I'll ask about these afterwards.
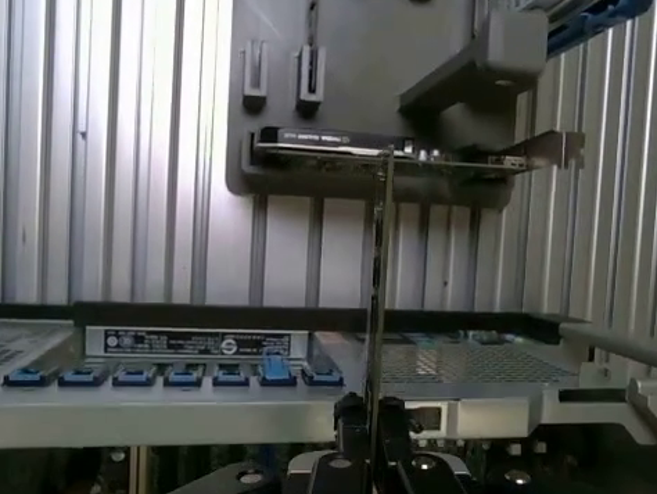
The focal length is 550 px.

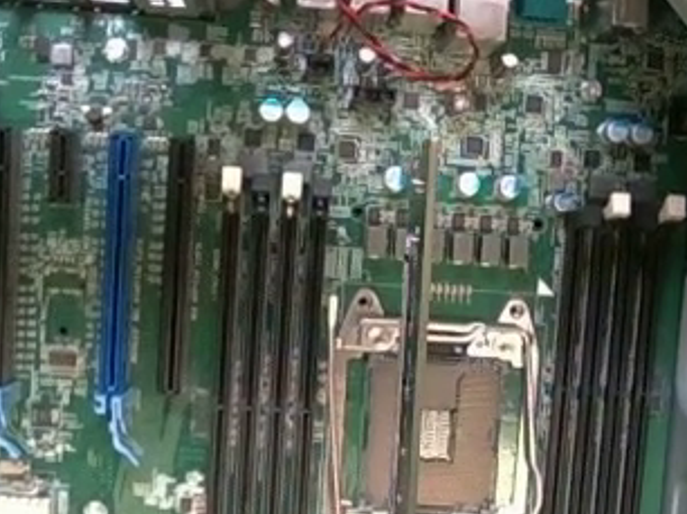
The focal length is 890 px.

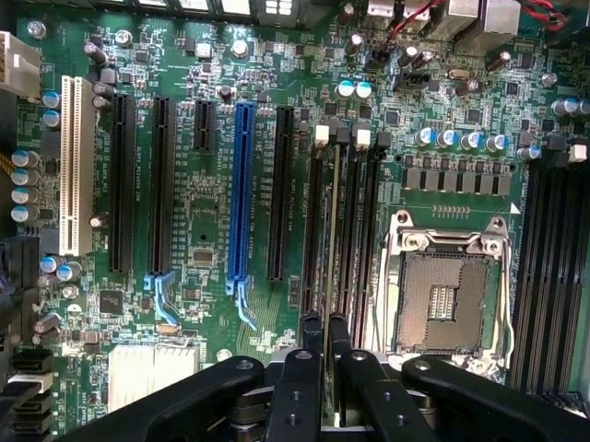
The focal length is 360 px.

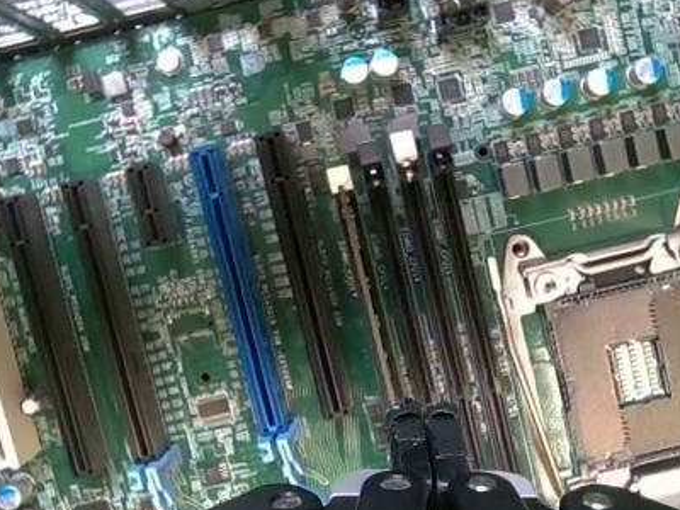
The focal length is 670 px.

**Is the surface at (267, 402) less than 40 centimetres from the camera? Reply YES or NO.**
YES

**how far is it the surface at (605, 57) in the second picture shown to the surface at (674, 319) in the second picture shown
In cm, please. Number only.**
10.1

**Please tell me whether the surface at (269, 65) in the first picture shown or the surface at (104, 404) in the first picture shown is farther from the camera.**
surface at (269, 65) in the first picture shown

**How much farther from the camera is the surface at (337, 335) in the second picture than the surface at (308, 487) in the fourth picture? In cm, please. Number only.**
10.0

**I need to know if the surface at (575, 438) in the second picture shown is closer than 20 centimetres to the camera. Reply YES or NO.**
NO

